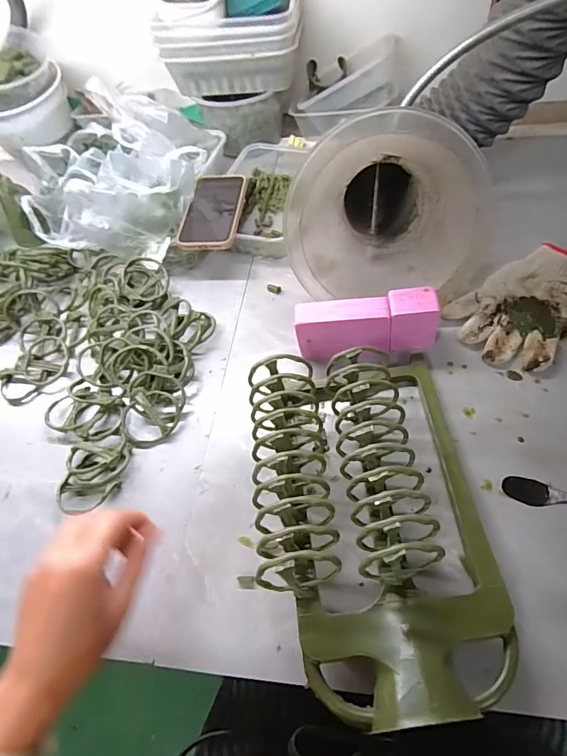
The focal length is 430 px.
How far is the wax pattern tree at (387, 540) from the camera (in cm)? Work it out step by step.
Endpoints: (293, 354), (424, 727)
Actual size ≈ 36.0 cm
Size in pixels = √((424 − 293)² + (727 − 354)²) = 395 px
Depth = focal length × actual size ÷ size in pixels = 430 × 36.0 ÷ 395 = 39.2 cm
